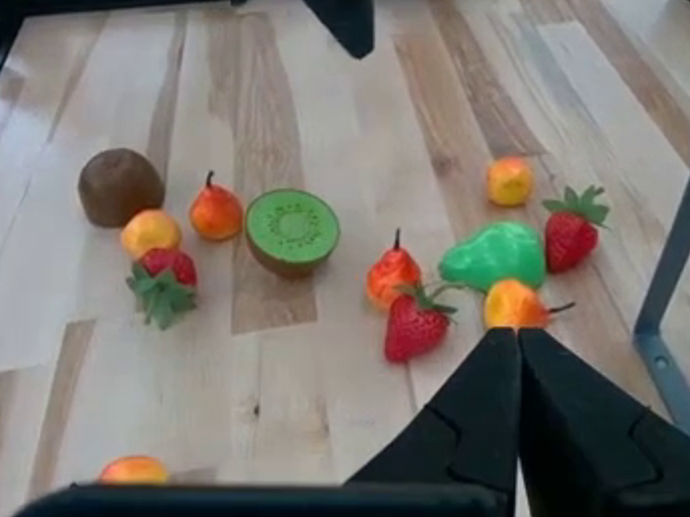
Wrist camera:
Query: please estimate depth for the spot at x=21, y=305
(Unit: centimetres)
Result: 39.5 centimetres
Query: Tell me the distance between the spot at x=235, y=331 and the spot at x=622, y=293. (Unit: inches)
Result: 8.5 inches
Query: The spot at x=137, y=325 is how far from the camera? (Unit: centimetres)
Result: 37.6 centimetres
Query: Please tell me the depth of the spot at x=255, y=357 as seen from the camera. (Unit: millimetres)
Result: 352 millimetres
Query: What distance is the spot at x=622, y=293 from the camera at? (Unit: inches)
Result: 13.9 inches
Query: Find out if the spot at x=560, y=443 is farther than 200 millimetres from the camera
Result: No
